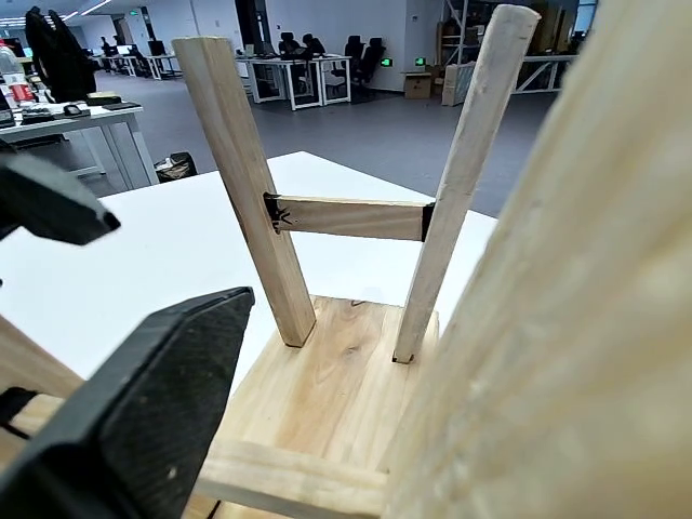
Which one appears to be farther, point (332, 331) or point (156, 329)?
point (332, 331)

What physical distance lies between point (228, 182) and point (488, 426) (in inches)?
6.51

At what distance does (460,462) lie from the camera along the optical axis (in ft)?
0.26

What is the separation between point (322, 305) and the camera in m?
0.31

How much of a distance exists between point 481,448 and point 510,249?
1.70 inches

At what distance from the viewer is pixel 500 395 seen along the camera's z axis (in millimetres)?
64

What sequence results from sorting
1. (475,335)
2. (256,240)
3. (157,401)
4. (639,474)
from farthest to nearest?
(256,240) > (475,335) > (157,401) > (639,474)

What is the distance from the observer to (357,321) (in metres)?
0.29

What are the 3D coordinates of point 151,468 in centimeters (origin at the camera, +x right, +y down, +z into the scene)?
(-3.7, 3.5, 5.9)

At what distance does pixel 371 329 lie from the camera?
10.95 inches

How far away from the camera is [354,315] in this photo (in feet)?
0.97

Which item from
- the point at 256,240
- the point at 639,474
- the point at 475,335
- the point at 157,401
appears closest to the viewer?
the point at 639,474

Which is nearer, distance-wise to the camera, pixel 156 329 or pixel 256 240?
pixel 156 329

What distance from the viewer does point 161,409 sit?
0.06 m

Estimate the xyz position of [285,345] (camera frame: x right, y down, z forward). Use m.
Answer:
(-0.058, 0.058, 0.272)

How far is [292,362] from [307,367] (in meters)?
0.01

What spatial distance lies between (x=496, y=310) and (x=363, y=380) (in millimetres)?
180

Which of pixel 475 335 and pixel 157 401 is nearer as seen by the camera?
pixel 157 401

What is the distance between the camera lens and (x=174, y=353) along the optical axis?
6.4 centimetres

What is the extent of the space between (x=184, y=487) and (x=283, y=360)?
0.19 m

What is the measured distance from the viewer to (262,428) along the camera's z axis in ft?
0.70

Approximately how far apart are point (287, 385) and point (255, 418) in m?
0.03

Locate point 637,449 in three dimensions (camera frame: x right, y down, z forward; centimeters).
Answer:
(2.6, 1.6, 2.9)
